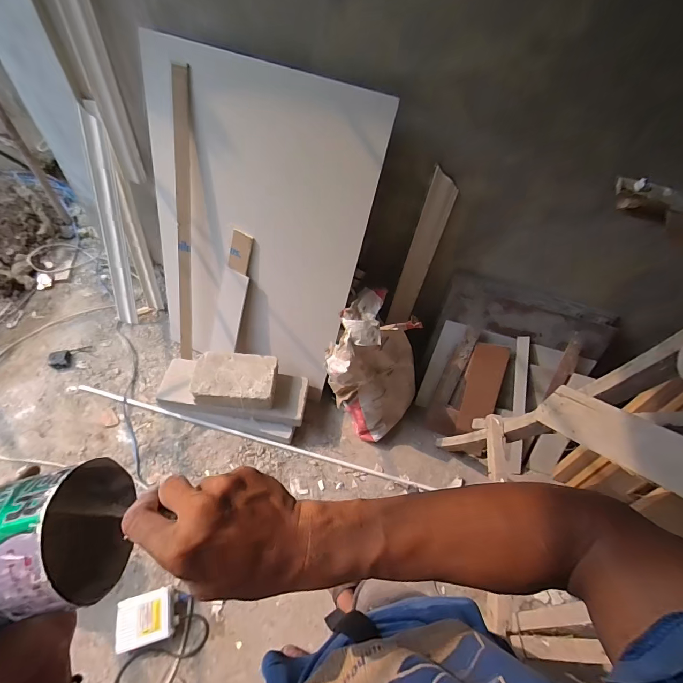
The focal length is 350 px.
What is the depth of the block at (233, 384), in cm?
147.6
